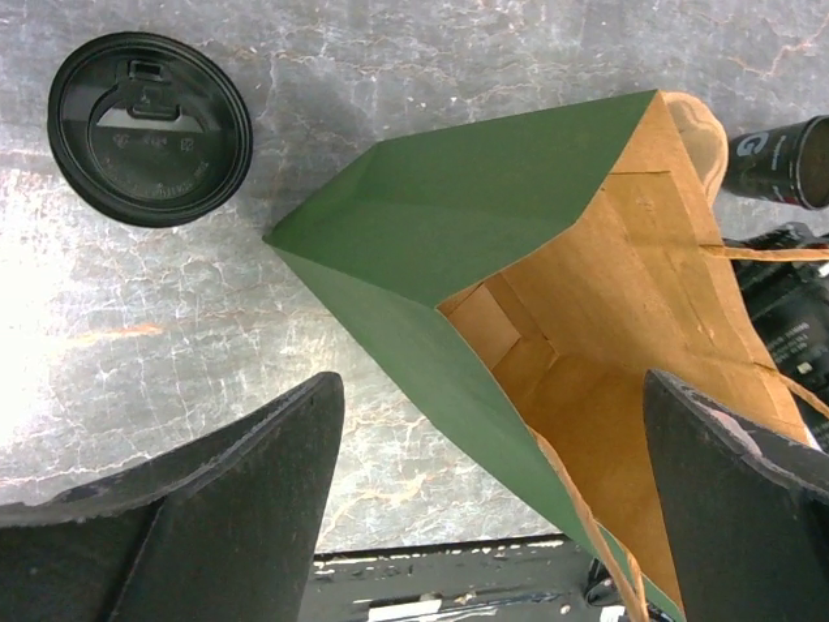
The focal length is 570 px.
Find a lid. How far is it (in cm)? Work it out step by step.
Position in the image: (149, 120)
Edge pixels: (150, 34), (150, 226)
Apparent size = 226 - 34 = 192 px
Real size ≈ 9.5 cm
Depth = focal length · real size / apparent size = 570 · 9.5 / 192 = 28.2 cm
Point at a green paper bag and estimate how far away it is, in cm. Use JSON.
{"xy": [494, 244], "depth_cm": 18.0}
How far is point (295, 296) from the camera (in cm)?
40.1
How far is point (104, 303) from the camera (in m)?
0.342
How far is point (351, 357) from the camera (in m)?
0.429
